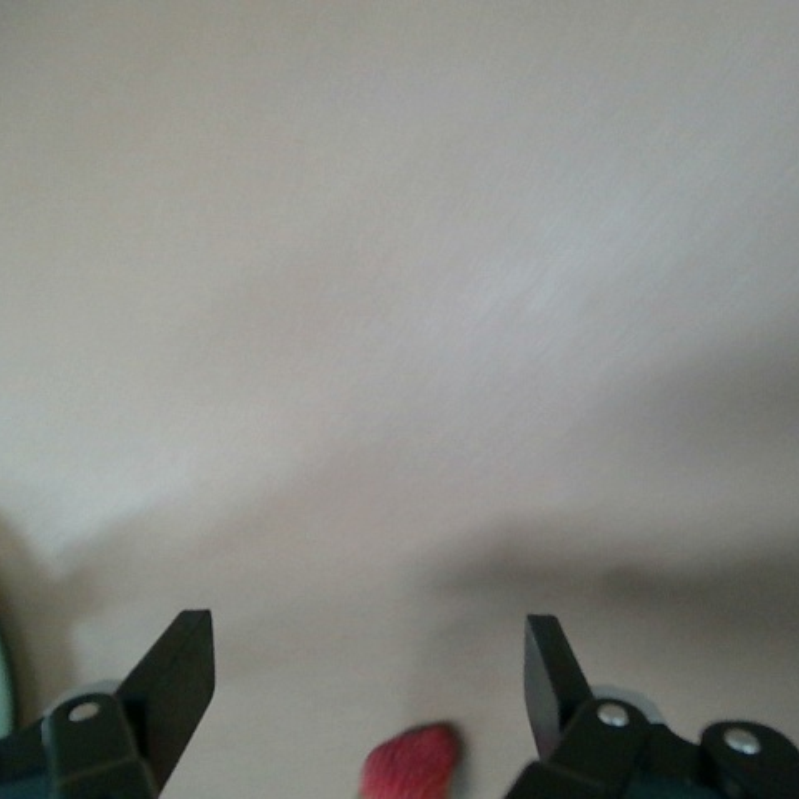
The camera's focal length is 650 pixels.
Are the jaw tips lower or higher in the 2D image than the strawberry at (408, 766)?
Higher.
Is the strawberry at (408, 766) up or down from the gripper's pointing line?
Down.
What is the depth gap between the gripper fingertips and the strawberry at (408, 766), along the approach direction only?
~5.9 centimetres.
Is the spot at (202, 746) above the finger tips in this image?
No.
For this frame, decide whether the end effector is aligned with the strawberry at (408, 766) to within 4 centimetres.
No.
